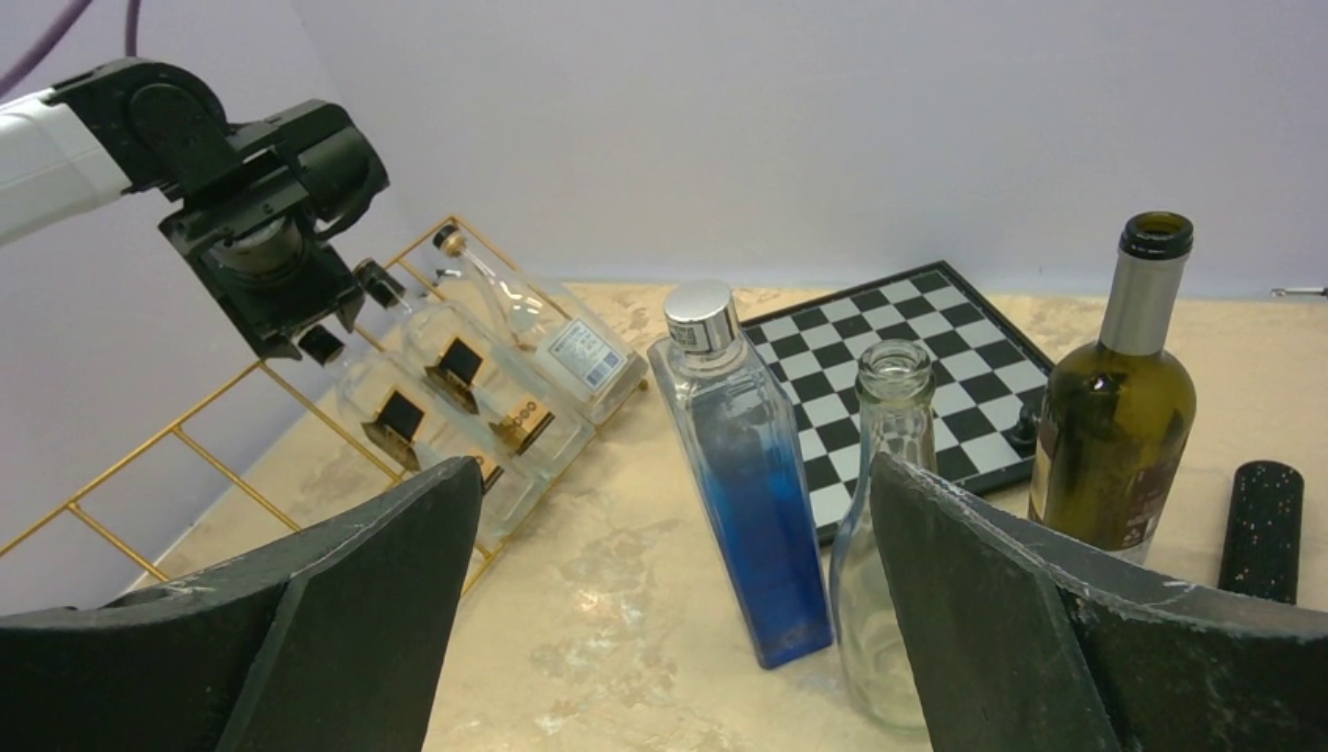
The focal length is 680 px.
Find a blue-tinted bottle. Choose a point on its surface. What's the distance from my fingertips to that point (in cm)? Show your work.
Where the fingertips would meet: pixel (668, 506), depth ≈ 14.8 cm
Blue-tinted bottle: pixel (730, 406), depth ≈ 33.4 cm
Ahead = object depth - fingertip depth = 33.4 - 14.8 = 18.6 cm
Right of the fingertips ≈ 2.8 cm
Down from the fingertips ≈ -1.6 cm
Distance = √(ahead² + right² + down²) = √(18.6² + 2.8² + (-1.6)²) = 18.9 cm
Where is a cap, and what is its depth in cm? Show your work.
Position in the image: (699, 304)
Opposite edges: (668, 325), (734, 309)
Apparent size = √((734 - 668)² + (325 - 309)²) = 68 px
Physical size ≈ 3.2 cm
Depth = focal length × physical size / apparent size = 680 × 3.2 / 68 = 32.0 cm
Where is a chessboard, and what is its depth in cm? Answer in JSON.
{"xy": [924, 306], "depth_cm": 73.5}
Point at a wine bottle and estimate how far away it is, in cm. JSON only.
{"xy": [1118, 403], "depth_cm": 35.8}
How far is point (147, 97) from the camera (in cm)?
36.2
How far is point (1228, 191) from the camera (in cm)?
63.2
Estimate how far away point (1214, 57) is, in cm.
57.1
